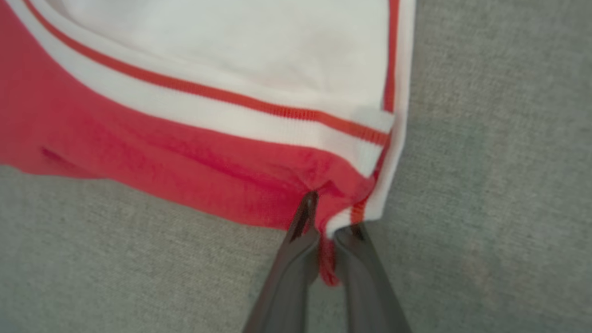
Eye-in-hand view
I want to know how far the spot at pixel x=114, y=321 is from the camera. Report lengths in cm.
Approximately 11.9 cm.
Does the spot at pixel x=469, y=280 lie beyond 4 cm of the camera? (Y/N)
Y
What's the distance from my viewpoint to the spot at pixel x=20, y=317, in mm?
Estimated at 136 mm.
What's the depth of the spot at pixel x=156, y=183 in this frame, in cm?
Its depth is about 10.4 cm.
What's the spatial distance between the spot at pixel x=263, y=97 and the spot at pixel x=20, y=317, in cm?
The distance is about 16.2 cm.
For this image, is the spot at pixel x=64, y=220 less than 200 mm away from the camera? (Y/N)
Y
